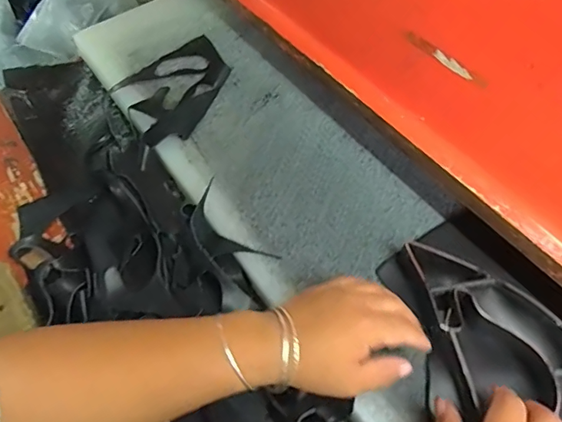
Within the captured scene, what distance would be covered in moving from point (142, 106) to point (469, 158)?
38.8 cm

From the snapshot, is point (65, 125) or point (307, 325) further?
point (65, 125)

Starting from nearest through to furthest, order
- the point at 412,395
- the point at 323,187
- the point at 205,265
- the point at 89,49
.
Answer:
the point at 412,395 → the point at 205,265 → the point at 323,187 → the point at 89,49

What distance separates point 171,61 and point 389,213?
0.362m

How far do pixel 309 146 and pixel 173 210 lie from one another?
18.1 centimetres

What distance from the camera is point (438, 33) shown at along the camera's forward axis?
0.429 m

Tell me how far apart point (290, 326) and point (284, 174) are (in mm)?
221

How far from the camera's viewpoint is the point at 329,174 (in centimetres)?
55.7

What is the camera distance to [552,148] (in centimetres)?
40.2

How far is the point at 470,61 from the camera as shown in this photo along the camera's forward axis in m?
0.418

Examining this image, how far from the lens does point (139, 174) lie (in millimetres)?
554

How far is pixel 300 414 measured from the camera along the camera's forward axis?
41.8 cm

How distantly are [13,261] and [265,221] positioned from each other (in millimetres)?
278

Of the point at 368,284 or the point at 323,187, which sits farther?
the point at 323,187

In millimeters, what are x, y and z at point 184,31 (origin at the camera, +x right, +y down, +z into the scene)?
(-145, -270, 683)

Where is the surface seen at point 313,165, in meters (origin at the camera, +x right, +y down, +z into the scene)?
(0.038, -0.054, 0.561)

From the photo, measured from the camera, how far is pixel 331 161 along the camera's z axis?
0.566 meters

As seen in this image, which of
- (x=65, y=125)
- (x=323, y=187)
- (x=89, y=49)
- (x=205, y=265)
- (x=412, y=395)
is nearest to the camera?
(x=412, y=395)

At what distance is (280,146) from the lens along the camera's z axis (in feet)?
1.879

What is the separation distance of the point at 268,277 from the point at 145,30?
1.409ft

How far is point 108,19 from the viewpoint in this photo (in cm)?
67.3

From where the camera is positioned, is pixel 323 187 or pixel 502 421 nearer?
pixel 502 421

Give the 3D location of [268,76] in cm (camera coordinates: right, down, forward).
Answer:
(-1.7, -18.3, 63.1)
